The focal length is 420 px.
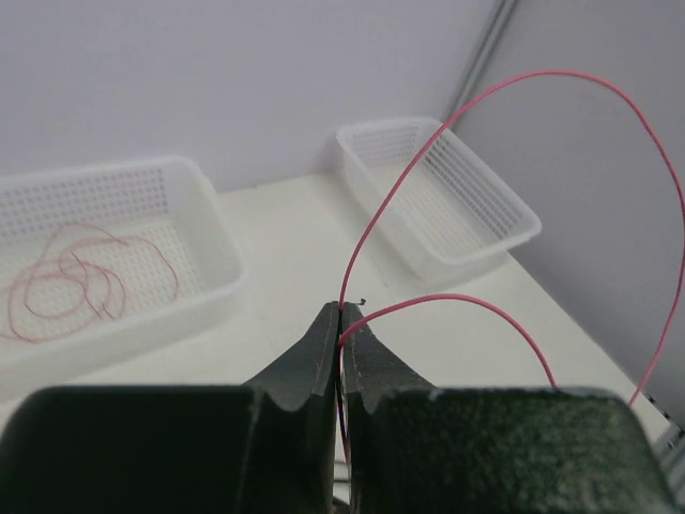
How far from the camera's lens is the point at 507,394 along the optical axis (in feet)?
0.107

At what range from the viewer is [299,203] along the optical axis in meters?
0.781

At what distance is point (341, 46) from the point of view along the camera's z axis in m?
0.643

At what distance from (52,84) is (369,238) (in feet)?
1.662

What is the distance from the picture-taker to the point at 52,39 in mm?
447

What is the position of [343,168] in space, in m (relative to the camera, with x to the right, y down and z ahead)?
(0.020, -0.209, 0.872)

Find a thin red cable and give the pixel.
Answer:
[398, 182]

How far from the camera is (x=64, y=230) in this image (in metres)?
0.606

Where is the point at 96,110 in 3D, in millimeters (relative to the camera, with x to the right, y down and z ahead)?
(-299, -201, 528)

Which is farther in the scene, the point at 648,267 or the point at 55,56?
the point at 648,267

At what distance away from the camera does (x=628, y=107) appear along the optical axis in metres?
0.639

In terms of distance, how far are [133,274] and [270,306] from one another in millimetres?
201

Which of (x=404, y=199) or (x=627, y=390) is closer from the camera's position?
(x=627, y=390)

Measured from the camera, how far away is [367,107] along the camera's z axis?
775mm

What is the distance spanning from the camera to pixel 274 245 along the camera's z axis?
2.311ft

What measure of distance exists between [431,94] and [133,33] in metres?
0.570

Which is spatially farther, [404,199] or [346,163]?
[404,199]

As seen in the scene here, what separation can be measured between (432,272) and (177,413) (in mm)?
672
